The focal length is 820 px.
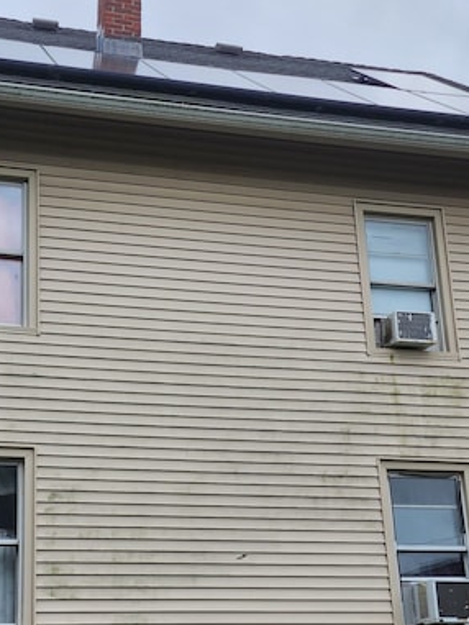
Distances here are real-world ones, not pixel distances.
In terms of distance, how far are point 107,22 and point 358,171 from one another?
4390 millimetres

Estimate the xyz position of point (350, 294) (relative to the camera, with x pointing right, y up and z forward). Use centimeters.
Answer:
(111, 14, 844)

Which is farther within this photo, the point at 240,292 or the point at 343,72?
the point at 343,72

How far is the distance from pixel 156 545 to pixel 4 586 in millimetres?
1332

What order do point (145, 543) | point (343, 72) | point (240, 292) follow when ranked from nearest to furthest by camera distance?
1. point (145, 543)
2. point (240, 292)
3. point (343, 72)

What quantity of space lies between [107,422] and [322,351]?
2.24m

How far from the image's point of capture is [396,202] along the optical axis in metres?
9.04

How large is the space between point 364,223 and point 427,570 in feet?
11.6

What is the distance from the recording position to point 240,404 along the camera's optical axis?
7.60 meters

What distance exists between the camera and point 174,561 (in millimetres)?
6798

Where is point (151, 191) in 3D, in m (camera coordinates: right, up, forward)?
(-0.81, 1.13, 8.14)

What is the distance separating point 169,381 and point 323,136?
287cm

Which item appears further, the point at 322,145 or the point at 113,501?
the point at 322,145

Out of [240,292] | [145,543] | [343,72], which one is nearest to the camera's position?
[145,543]

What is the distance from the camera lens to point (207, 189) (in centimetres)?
836

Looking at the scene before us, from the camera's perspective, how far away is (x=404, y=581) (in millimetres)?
7443

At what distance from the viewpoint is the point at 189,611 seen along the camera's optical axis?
6663 mm

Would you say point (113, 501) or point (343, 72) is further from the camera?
point (343, 72)

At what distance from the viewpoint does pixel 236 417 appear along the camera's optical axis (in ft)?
24.7

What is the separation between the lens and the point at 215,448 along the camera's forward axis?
24.1 ft

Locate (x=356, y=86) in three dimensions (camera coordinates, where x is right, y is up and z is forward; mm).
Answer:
(1424, 2661, 10864)

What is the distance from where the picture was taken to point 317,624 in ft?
22.8

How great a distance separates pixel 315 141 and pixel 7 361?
3794mm
